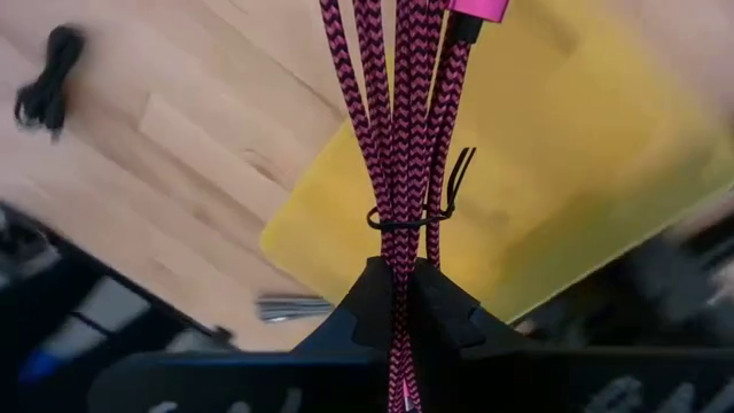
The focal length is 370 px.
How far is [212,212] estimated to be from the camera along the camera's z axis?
1.201 ft

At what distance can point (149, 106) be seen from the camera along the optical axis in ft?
1.06

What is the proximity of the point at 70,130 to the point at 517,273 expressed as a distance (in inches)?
16.96

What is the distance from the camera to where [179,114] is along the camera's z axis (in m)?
0.32

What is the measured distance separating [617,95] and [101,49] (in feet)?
1.30

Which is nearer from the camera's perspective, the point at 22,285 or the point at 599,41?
the point at 599,41

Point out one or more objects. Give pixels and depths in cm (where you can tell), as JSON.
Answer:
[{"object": "black tie", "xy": [406, 224]}, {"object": "yellow tray", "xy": [574, 172], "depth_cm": 27.8}]

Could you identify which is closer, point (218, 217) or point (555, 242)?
point (555, 242)

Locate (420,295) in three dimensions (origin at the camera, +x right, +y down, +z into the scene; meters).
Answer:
(0.013, 0.019, 0.083)

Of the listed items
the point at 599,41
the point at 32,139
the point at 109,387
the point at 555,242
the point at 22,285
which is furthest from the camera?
the point at 22,285

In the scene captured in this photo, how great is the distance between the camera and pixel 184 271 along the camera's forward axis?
16.34 inches

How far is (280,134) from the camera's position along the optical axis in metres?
0.31

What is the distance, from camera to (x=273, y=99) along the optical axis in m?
0.30

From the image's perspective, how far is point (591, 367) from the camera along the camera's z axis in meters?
0.04

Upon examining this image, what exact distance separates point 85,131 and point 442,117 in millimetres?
385

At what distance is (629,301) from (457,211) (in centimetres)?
13.2

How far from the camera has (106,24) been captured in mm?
294

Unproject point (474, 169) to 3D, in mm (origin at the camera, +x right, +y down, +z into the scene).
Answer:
(87, -31, 292)
